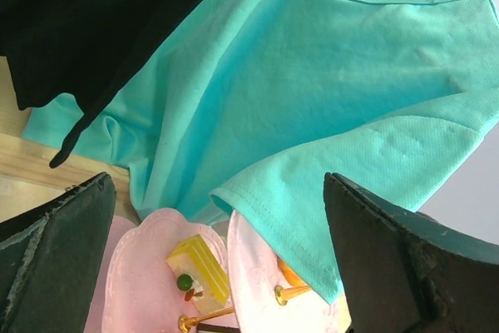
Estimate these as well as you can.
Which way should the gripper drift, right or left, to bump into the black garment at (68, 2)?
left
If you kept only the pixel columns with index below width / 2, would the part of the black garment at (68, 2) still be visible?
yes
